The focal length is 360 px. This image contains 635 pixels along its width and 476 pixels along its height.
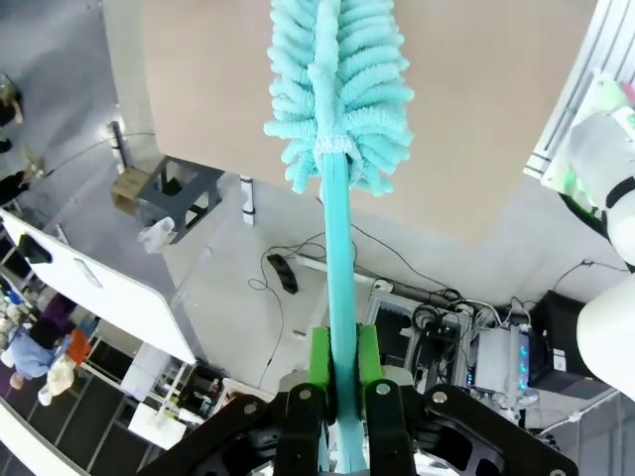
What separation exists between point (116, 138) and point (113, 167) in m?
0.290

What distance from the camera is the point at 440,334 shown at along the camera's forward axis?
187.9 centimetres

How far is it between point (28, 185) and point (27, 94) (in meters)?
1.050

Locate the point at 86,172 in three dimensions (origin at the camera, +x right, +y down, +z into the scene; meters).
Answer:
(-1.817, -0.557, 2.329)

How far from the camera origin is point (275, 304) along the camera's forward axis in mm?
2675

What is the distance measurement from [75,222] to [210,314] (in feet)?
5.297

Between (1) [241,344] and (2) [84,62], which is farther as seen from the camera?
(1) [241,344]

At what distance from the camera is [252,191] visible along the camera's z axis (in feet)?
6.293

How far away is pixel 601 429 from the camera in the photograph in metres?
2.343

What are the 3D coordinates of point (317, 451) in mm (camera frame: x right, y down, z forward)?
(-1, 53, 82)

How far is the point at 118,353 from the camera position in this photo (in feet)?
20.014

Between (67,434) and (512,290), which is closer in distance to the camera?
(512,290)

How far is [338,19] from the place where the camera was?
12.3 cm

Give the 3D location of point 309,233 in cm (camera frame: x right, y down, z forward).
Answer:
(-7.4, -5.9, 200.4)

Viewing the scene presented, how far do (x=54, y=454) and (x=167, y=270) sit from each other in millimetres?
5487

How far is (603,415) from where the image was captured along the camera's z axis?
2404 millimetres

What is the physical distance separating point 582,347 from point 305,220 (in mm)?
1688

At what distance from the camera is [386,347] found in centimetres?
186.2

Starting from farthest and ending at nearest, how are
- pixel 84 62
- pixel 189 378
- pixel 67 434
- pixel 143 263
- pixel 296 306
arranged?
pixel 67 434, pixel 189 378, pixel 143 263, pixel 296 306, pixel 84 62

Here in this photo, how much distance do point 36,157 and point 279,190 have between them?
2491 millimetres

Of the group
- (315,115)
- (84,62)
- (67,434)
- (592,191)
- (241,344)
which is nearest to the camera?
(315,115)

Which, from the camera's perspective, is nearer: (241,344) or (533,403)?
(533,403)

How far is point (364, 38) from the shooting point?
12.4 cm
